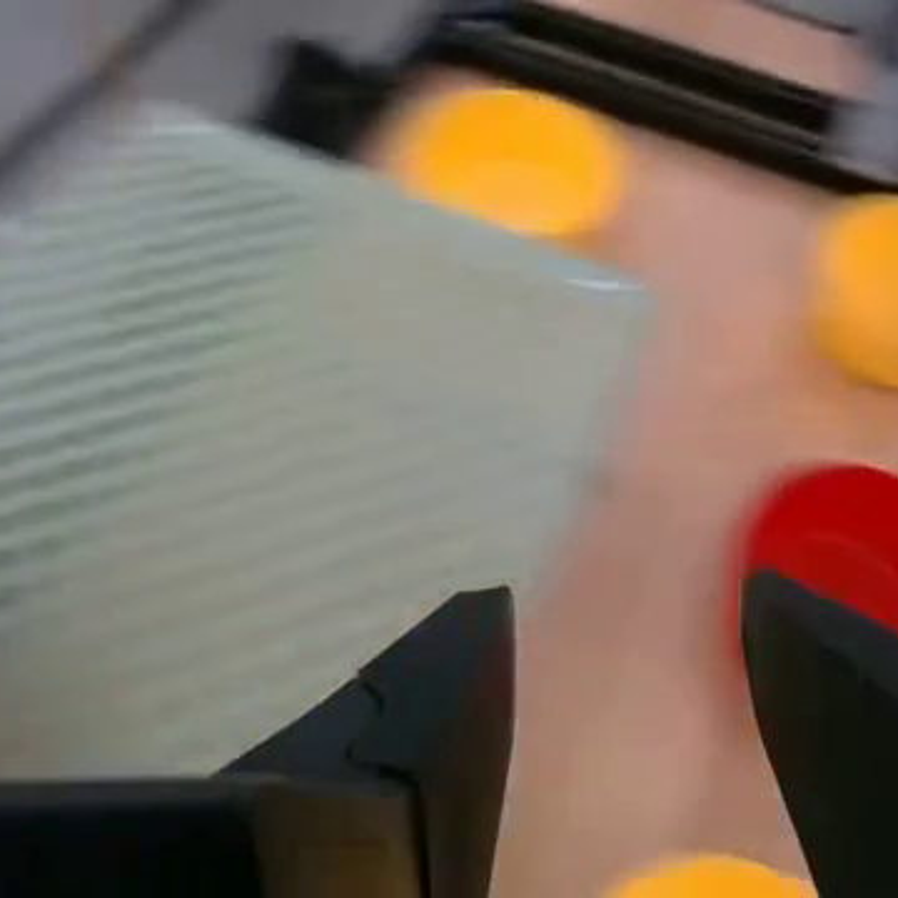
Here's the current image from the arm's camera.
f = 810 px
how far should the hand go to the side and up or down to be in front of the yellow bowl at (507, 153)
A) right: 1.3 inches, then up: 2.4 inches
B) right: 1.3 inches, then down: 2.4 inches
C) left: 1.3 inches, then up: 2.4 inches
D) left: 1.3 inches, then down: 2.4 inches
C) left: 1.3 inches, then up: 2.4 inches
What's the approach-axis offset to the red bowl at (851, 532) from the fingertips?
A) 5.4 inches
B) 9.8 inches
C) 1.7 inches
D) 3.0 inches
B) 9.8 inches
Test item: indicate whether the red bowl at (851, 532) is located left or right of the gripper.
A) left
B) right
B) right
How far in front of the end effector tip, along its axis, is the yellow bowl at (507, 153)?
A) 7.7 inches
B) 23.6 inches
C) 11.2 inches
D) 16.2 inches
D) 16.2 inches
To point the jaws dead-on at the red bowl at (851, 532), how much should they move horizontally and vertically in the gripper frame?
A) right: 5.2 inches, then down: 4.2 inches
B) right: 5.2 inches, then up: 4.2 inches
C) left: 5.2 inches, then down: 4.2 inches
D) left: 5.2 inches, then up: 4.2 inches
A) right: 5.2 inches, then down: 4.2 inches
